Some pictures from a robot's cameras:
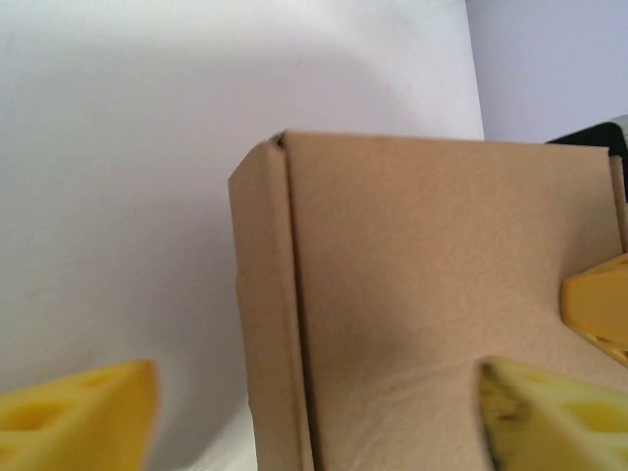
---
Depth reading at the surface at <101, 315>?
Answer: approx. 105 millimeters
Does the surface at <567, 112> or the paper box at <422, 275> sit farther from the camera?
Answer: the surface at <567, 112>
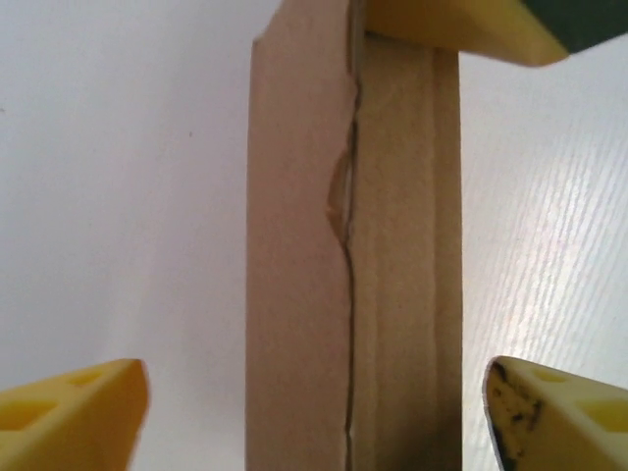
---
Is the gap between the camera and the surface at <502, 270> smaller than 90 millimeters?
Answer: no
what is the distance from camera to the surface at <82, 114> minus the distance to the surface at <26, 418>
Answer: approx. 132 millimeters
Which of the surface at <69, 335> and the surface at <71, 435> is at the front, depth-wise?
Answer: the surface at <71, 435>
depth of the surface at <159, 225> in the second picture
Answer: approx. 190 millimeters
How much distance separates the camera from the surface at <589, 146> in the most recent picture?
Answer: approx. 175 millimeters
